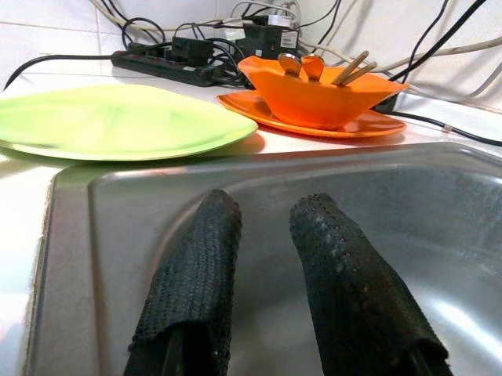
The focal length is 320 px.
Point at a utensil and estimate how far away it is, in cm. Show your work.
Location: (312, 63)
Opposite edges: (312, 53), (312, 81)
Size in pixels = 81 − 53 = 28 px
Physical size ≈ 2.6 cm
Depth = focal length × physical size ÷ size in pixels = 320 × 2.6 ÷ 28 = 29.7 cm
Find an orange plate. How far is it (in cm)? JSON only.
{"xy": [248, 103], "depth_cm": 41.1}
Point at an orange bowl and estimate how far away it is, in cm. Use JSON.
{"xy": [302, 110], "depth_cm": 32.9}
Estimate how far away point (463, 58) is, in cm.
42.9
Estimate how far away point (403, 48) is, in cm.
50.3
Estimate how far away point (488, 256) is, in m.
0.307
